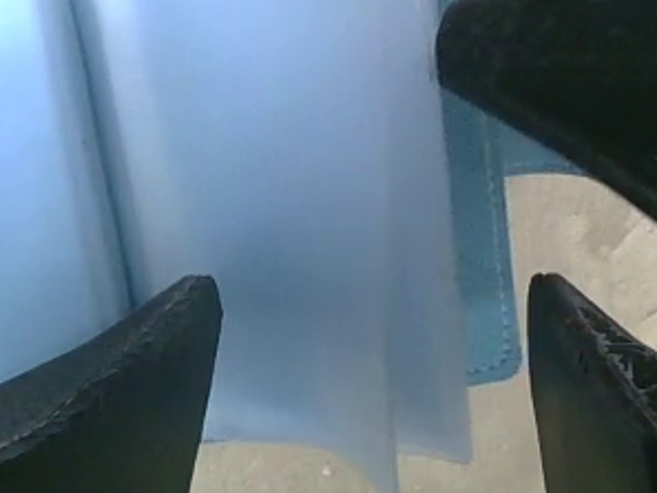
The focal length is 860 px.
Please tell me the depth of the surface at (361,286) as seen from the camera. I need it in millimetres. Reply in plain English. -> Maybe 158 mm.
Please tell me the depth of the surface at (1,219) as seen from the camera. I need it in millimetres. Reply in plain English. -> Maybe 142 mm.
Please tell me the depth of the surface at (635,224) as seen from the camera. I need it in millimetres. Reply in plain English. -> Maybe 221 mm.
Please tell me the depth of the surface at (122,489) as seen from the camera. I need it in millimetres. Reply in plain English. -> Maybe 103 mm.
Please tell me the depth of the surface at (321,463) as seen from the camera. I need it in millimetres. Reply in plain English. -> Maybe 202 mm.
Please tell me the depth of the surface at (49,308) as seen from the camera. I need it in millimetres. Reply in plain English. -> Maybe 149 mm.
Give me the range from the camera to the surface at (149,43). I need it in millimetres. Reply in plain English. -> 145 mm, roughly.
